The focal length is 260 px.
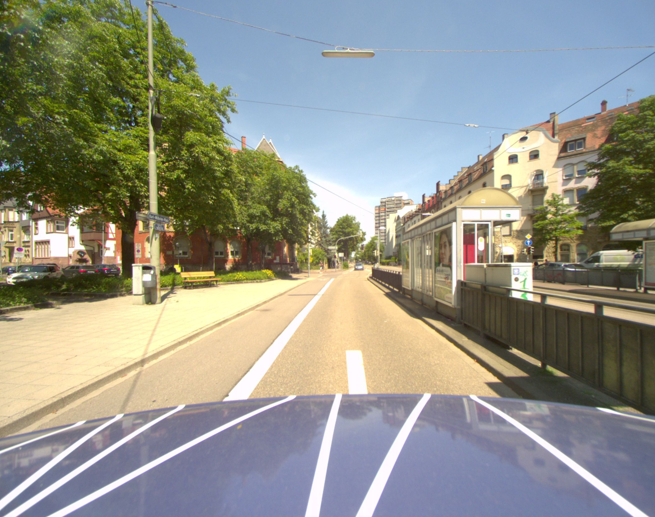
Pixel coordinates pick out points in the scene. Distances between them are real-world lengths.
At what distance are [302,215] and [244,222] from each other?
5.81 metres

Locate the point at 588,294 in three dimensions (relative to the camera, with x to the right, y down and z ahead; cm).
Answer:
(1119, 153, 1067)

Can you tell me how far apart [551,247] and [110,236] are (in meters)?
65.2

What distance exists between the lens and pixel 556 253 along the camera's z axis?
101 feet

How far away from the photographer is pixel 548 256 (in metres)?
34.0

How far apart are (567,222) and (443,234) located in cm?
3957

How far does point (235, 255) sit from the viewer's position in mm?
37267

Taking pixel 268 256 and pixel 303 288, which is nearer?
pixel 303 288

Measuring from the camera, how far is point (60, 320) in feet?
22.7

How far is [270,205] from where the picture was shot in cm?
2413

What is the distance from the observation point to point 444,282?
19.9ft

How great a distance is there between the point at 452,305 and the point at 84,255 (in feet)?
184

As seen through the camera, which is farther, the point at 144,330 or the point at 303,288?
the point at 303,288

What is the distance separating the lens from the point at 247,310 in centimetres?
896

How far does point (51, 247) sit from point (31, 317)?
5141cm

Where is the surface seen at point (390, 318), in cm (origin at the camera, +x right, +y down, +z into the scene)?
(183, 172, 743)

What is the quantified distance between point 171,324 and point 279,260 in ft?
108

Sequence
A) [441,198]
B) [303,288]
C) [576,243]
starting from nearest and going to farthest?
1. [303,288]
2. [576,243]
3. [441,198]

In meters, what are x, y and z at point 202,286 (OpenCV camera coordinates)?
(-6.75, 1.53, 14.54)

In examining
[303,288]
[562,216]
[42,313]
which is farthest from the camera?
[562,216]

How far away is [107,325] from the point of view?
6.66 metres

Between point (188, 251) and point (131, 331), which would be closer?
point (131, 331)

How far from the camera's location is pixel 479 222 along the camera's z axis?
547 cm
